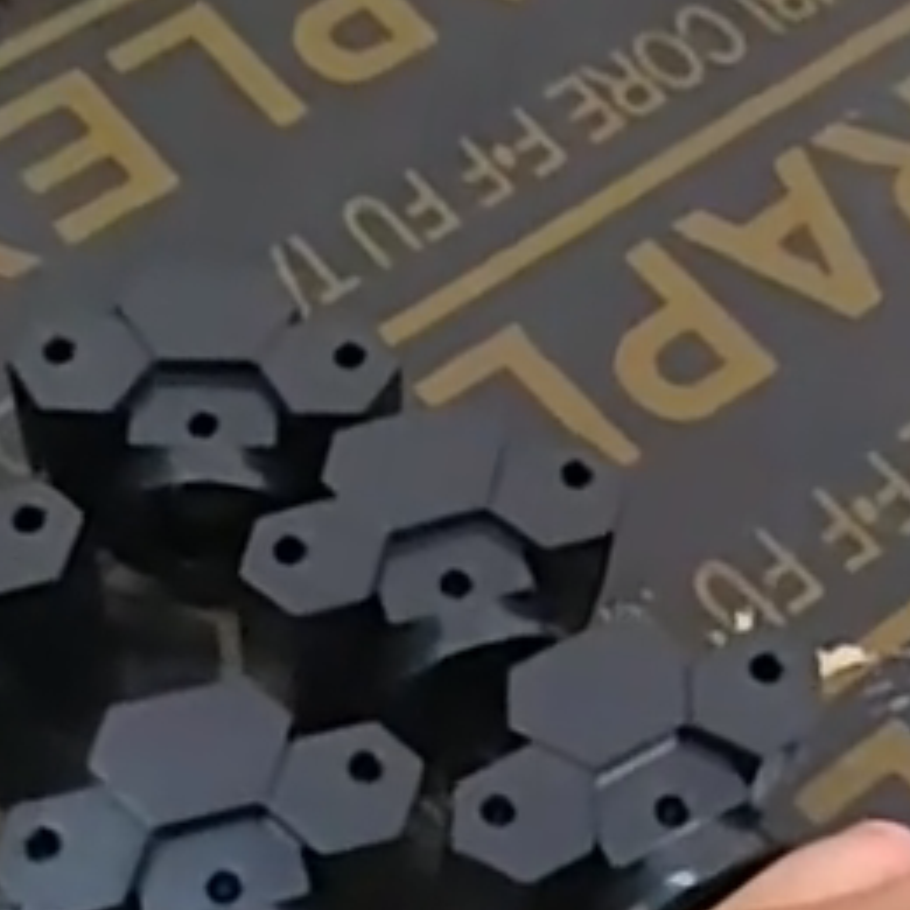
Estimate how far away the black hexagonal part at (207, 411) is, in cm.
32.0
